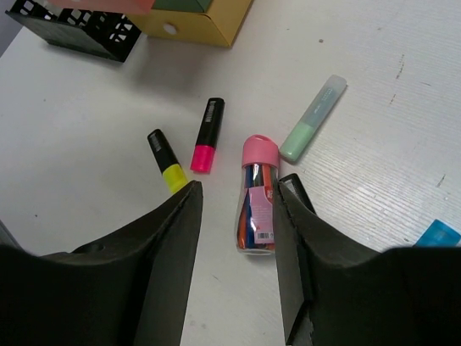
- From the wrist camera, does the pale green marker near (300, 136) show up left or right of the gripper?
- right
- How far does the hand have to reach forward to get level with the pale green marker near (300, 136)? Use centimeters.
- around 17.6 cm
